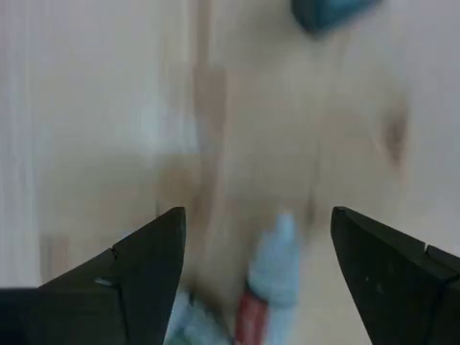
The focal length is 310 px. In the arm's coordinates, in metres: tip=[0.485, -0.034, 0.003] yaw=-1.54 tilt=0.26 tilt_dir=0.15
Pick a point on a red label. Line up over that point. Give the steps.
Red label: pixel (251, 320)
Spot straight below the gripper: (264, 218)
Gap right in the picture ≈ -0.005 m
Gap up in the picture ≈ -0.039 m
Picture right, in the arm's axes = (cos(yaw), sin(yaw)) = (cos(-1.54), sin(-1.54)) = (0.031, -1.000)
Picture up, in the arm's axes = (-sin(yaw), cos(yaw)) = (1.000, 0.031)
Move = gap right × picture right + gap up × picture up = -0.005 × (0.031, -1.000) + (-0.039) × (1.000, 0.031) = (-0.039, 0.004) m
New position = tip + move = (0.485, -0.034) + (-0.039, 0.004) = (0.446, -0.030) m
Length of the move = √((-0.039)² + 0.004²) = 0.039 m
Lined up before the move (within 0.02 m)? 0.039 ≥ 0.02, so no
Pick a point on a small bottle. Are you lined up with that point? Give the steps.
Small bottle: pixel (268, 302)
Spot straight below the gripper: (264, 218)
Gap right in the picture ≈ 0.002 m
Gap up in the picture ≈ -0.031 m
Picture right, in the arm's axes = (cos(yaw), sin(yaw)) = (cos(-1.54), sin(-1.54)) = (0.031, -1.000)
Picture up, in the arm's axes = (-sin(yaw), cos(yaw)) = (1.000, 0.031)
Move = gap right × picture right + gap up × picture up = 0.002 × (0.031, -1.000) + (-0.031) × (1.000, 0.031) = (-0.031, -0.003) m
New position = tip + move = (0.485, -0.034) + (-0.031, -0.003) = (0.454, -0.037) m
Length of the move = √((-0.031)² + (-0.003)²) = 0.031 m
Lined up (within 0.02 m)? 0.031 ≥ 0.02, so no
